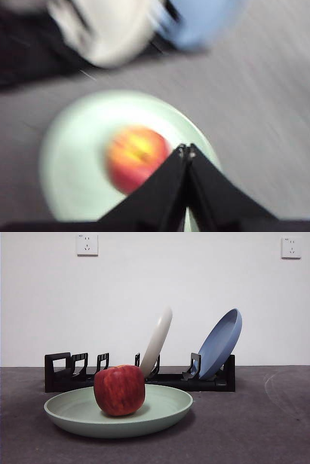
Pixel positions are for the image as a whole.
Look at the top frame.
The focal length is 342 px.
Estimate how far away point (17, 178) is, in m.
0.368
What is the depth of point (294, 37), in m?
0.729
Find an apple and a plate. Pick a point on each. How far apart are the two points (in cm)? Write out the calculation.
Apple: at (134, 157), depth ≈ 35.7 cm
Plate: at (72, 153), depth ≈ 39.8 cm
Offset in the image plane ≈ 7.8 cm
Depth offset = 39.8 − 35.7 = 4.1 cm
Straight-line distance = √(offset in the image plane² + depth offset²) = √(7.8² + 4.1²) = 8.8 cm
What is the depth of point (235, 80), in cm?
58.5
